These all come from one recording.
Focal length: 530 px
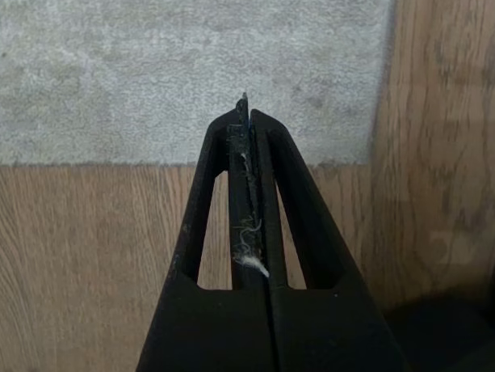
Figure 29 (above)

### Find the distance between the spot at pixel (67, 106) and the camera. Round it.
roughly 47 cm

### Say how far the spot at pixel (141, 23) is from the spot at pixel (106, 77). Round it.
roughly 6 cm

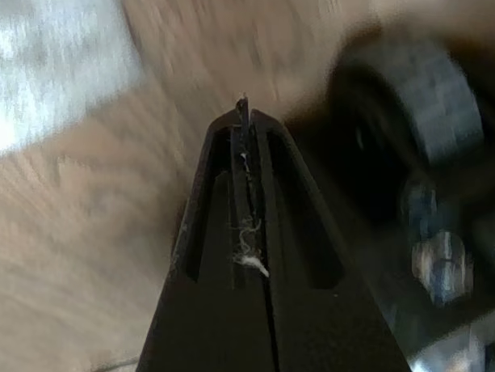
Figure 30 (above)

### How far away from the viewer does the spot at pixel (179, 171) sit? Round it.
roughly 52 cm

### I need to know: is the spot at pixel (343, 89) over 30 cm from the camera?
yep

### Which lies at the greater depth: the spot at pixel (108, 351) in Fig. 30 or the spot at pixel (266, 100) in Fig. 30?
the spot at pixel (108, 351) in Fig. 30

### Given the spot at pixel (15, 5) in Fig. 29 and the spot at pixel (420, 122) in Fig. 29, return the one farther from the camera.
the spot at pixel (420, 122) in Fig. 29

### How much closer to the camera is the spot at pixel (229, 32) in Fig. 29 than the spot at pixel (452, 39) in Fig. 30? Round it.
10 cm

